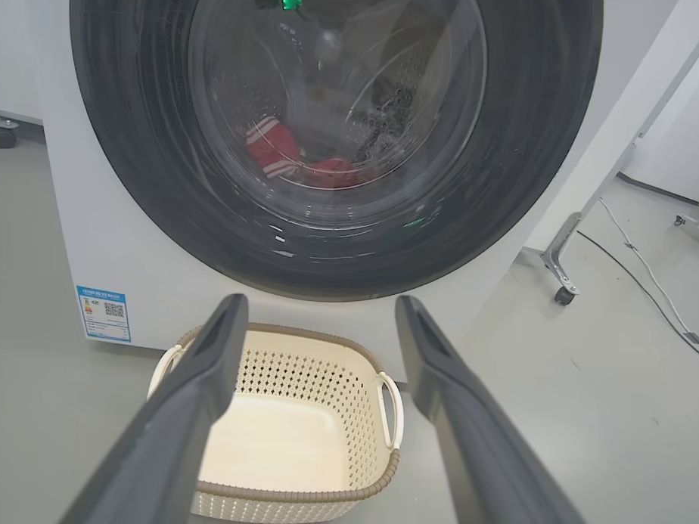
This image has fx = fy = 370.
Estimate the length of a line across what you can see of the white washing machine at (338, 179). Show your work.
Real span ≈ 52.9 cm
Endpoints: (54, 179), (551, 179)
Span in pixels = 551 - 54 = 497 px
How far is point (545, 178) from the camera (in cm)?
36.9
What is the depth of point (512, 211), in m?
0.393
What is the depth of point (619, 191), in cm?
247.9
